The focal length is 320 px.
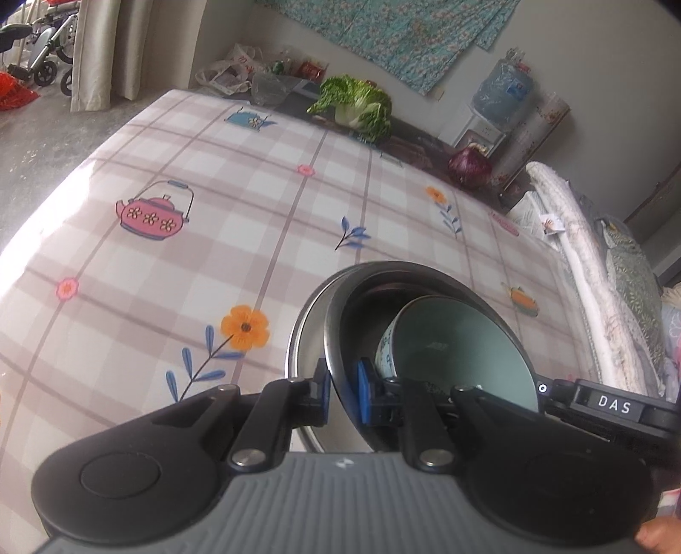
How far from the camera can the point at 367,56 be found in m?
1.53

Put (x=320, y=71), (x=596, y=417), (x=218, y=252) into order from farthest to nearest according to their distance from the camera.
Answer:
(x=320, y=71)
(x=218, y=252)
(x=596, y=417)

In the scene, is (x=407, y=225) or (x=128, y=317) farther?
(x=407, y=225)

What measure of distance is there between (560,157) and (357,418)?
2441 millimetres

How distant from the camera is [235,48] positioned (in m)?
1.31

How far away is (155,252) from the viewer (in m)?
0.22

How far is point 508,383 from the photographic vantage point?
17.8cm

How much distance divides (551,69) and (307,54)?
5.054 feet

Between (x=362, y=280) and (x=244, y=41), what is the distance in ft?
6.90

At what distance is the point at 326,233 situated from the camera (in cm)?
30.7

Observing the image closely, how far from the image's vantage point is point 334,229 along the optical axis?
0.32m

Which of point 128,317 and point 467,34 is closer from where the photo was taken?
point 128,317

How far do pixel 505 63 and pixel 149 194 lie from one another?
1951 mm

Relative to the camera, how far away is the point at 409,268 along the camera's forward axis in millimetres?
211

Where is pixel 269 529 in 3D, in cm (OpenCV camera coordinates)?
(-1.2, 3.9, 4.0)

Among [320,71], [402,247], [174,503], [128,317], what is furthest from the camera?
[320,71]

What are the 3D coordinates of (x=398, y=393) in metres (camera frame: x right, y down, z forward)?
(0.019, 0.035, 0.101)

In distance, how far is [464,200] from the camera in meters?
0.48

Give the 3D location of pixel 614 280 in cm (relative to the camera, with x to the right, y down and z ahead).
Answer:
(57.1, -1.8, 48.2)

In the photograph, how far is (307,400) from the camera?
3.97 inches

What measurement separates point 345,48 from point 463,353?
2.00m

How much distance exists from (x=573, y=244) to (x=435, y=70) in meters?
1.59

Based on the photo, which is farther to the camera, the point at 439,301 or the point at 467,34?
the point at 467,34
